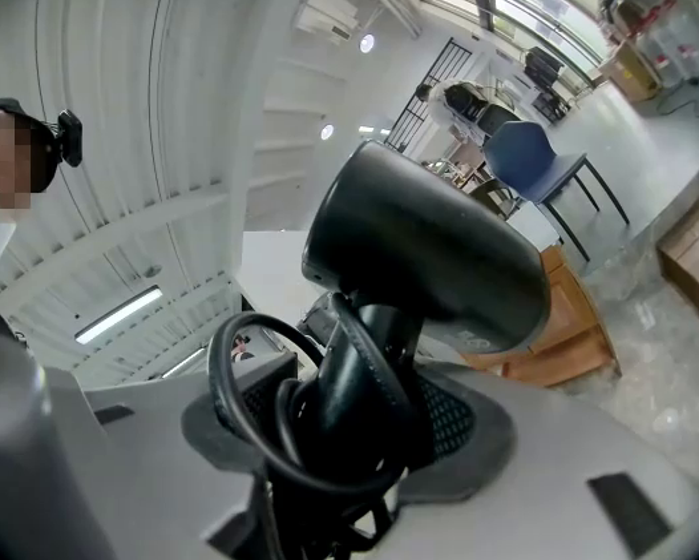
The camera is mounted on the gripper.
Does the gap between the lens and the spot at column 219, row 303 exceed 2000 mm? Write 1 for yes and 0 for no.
1
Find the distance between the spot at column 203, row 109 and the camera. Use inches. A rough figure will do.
42 in
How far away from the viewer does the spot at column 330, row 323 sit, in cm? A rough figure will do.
269 cm
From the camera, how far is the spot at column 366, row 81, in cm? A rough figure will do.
480 cm
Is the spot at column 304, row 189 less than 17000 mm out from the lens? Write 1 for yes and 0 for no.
1
